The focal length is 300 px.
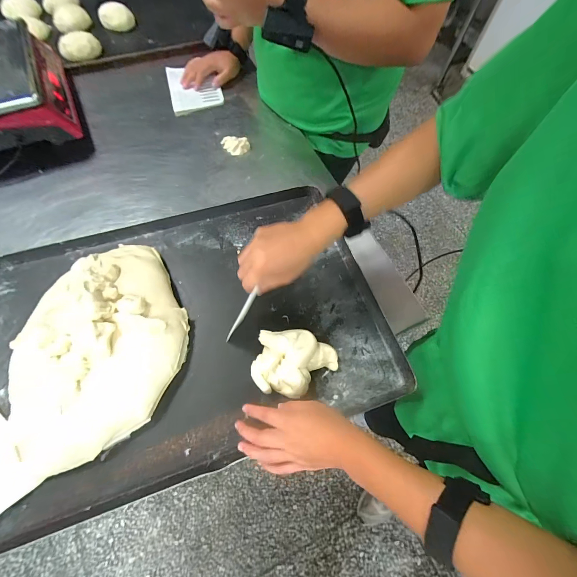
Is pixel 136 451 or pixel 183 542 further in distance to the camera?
pixel 183 542

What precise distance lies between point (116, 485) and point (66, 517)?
0.191 feet

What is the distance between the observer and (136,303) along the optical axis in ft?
1.300

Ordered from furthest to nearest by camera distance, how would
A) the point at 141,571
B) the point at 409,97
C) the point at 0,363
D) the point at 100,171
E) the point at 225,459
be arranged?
the point at 409,97 > the point at 141,571 > the point at 100,171 > the point at 0,363 > the point at 225,459

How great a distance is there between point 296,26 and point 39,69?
1.718ft

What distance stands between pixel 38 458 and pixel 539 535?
0.501 m

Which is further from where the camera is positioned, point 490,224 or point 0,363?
point 0,363

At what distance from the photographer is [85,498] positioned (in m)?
0.356

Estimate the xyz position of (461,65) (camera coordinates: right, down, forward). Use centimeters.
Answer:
(112.7, -144.7, 193.5)

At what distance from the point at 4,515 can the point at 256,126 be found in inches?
28.97

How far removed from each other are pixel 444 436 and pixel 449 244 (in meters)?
1.319

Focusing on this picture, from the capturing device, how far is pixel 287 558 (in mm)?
941

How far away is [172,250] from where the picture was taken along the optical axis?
1.681 feet

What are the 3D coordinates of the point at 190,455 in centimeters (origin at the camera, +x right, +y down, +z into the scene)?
(-12.5, 21.4, 38.0)

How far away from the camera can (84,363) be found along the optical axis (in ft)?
1.197

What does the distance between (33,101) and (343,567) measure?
141.6cm

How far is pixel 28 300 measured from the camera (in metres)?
0.463

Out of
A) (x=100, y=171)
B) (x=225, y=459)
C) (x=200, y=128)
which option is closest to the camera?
(x=225, y=459)

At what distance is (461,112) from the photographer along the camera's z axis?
0.943ft

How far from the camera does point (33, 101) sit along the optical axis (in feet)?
1.687

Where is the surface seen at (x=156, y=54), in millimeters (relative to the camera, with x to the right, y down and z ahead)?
(-322, -571, 727)

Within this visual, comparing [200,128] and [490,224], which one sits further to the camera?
[200,128]

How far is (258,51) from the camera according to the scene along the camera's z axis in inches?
23.97
